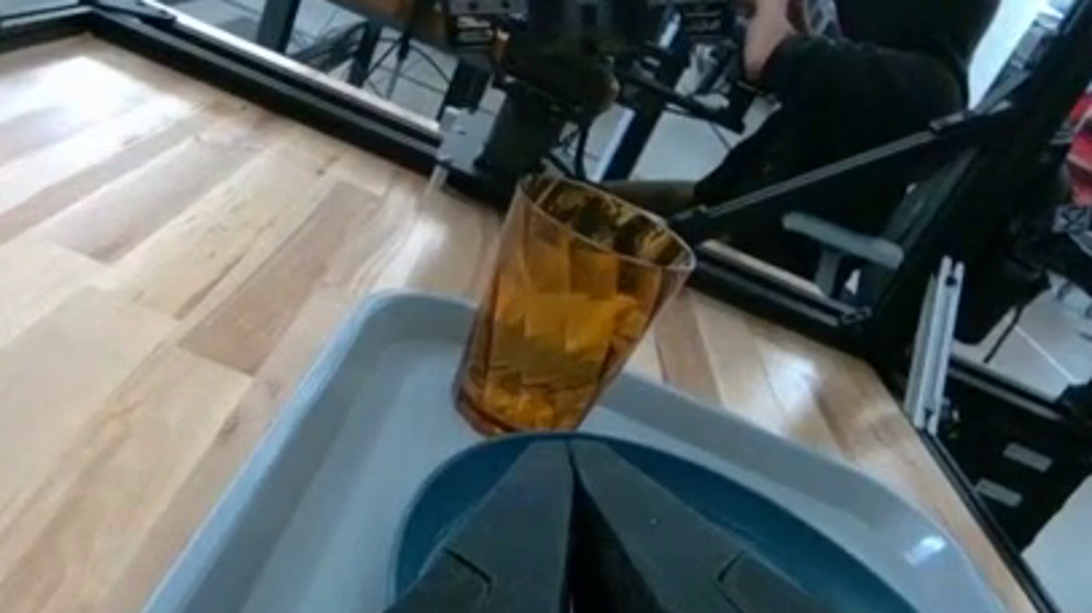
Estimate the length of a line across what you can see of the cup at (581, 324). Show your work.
Actual size ≈ 8.0 cm
Opposite edges: (484, 292), (637, 343)
Apparent size = √((637 - 484)² + (343 - 292)²) = 161 px
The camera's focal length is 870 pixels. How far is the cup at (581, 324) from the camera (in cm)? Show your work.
Depth = focal length × actual size / apparent size = 870 × 8.0 / 161 = 43.2 cm
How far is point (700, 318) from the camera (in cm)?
70.7
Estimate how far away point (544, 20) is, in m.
0.546
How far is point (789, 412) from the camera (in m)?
0.614
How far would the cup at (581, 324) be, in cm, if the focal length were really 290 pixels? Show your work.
Depth = focal length × actual size / apparent size = 290 × 8.0 / 161 = 14.4 cm
